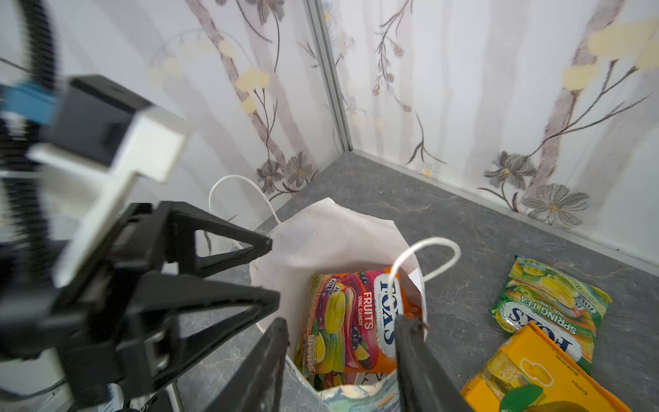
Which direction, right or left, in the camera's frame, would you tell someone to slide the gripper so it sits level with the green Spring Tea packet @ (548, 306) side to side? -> right
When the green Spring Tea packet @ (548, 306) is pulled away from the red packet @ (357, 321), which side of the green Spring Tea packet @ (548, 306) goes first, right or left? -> right
